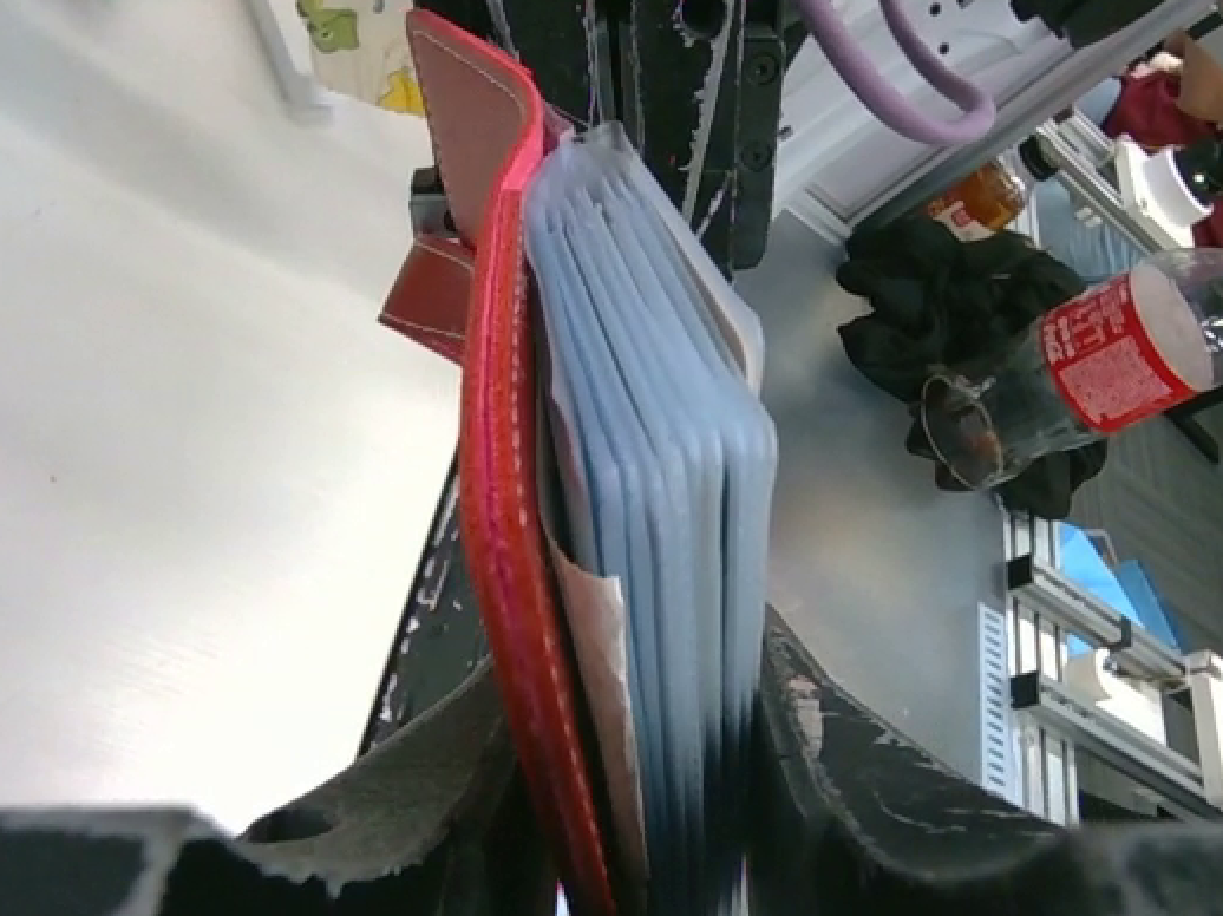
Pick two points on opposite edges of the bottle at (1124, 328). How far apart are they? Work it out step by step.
True size ≈ 10.0 cm
Endpoints: (1105, 283), (1159, 412)
Size in the image = √((1159 − 1105)² + (412 − 283)²) = 140 px
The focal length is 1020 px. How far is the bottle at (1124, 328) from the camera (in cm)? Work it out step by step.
Depth = focal length × true size ÷ size in the image = 1020 × 10.0 ÷ 140 = 72.9 cm
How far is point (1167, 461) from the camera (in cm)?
344.0
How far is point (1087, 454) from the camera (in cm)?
98.1
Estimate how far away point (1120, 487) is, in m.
3.122
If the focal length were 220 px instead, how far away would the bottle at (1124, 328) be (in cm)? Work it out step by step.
Depth = focal length × true size ÷ size in the image = 220 × 10.0 ÷ 140 = 15.7 cm
